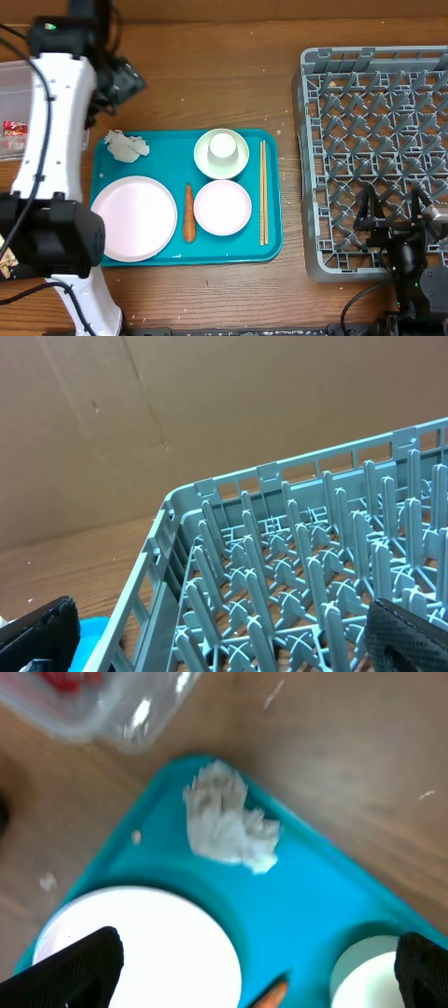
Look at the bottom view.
(1) How long is it, the napkin at (229, 826) (metres)?
Solution: 0.102 metres
(2) I'd like to know the width of the napkin at (229, 826). Answer in metres.
Solution: 0.054 metres
(3) Depth of the napkin at (229, 826) from the viewer (metres)?
Solution: 0.249 metres
